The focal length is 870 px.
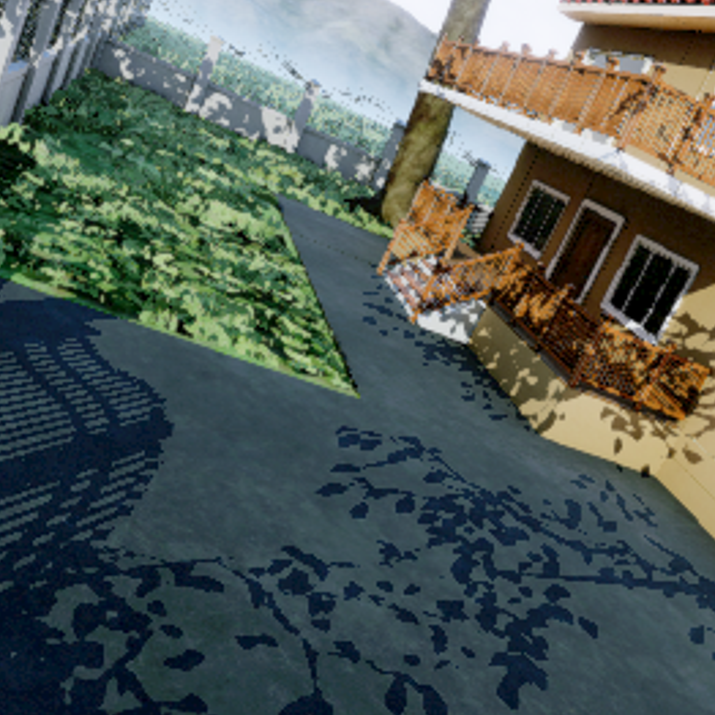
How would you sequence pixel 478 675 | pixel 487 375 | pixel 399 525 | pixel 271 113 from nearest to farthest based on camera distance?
pixel 478 675 → pixel 399 525 → pixel 487 375 → pixel 271 113

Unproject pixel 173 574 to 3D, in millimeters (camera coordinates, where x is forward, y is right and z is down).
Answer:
(5635, -1153, 1369)

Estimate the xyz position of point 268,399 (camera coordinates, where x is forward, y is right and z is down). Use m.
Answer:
(8.95, -0.88, 0.42)

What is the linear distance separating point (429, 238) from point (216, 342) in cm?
1004

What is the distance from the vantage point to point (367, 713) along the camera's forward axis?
204 inches

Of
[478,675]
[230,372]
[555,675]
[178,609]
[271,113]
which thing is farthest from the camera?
[271,113]

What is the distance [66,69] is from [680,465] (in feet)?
53.2

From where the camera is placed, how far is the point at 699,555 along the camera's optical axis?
10.1m

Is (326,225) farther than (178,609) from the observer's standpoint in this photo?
Yes

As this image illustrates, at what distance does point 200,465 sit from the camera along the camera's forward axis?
7096mm

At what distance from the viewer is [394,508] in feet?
25.7

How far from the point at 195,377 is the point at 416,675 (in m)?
4.02

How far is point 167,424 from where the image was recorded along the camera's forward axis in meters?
7.51

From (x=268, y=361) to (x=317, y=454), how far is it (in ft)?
6.42

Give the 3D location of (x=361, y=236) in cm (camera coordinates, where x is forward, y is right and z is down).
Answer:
(2062, 14, -289)

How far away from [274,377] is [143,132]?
41.4 ft

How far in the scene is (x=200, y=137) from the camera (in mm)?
23184

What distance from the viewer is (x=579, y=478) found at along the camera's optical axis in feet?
35.6

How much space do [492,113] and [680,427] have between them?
6.14 metres

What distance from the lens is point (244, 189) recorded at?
1935 cm

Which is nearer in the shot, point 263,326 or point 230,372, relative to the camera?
point 230,372

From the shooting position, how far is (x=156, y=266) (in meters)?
11.5

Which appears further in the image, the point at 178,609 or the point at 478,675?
the point at 478,675
